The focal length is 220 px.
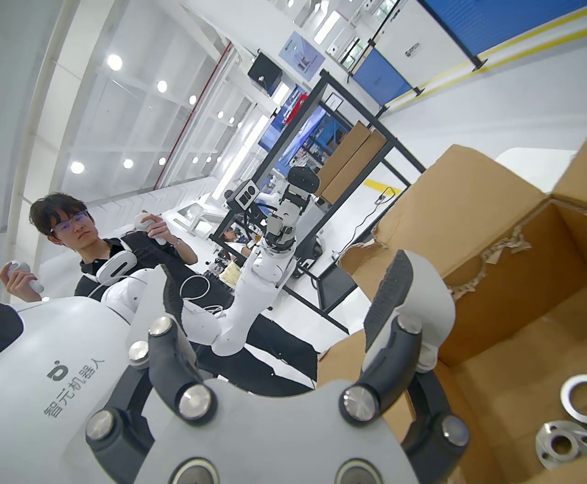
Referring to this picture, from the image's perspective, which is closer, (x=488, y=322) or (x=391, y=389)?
(x=391, y=389)

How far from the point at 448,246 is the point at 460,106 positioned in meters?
2.586

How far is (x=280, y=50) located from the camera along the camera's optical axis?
10.350 ft

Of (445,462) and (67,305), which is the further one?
(67,305)

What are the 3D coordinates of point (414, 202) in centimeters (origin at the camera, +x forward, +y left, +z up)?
(33.6, -19.1, 6.9)

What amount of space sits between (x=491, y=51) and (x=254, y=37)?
10.122 feet

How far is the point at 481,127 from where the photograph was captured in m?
1.567

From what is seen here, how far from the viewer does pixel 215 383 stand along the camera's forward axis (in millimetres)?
68

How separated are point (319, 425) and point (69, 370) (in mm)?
336

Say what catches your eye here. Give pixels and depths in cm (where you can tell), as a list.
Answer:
- box (481, 193): 26.8 cm
- flange (559, 446)
- ring (575, 396)

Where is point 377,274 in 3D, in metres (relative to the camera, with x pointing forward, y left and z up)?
(0.335, -0.130, -0.042)

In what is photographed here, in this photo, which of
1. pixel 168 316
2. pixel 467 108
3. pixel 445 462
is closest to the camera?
pixel 445 462

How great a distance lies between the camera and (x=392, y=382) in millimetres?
64

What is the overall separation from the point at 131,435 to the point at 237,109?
6846 millimetres

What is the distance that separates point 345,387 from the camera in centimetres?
6.6

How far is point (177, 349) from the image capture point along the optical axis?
77mm

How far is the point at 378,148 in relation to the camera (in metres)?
0.796

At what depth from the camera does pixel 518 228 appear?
0.228 meters
